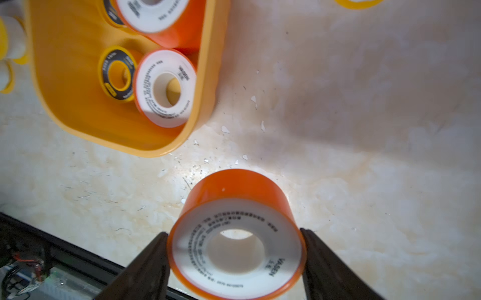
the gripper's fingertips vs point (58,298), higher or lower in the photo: higher
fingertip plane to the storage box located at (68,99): 103mm
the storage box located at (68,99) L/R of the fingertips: left
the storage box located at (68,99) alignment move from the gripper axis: left 166mm / up 52mm
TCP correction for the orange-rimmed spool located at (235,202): left 1mm / up 33mm
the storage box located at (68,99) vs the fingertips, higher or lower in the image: higher
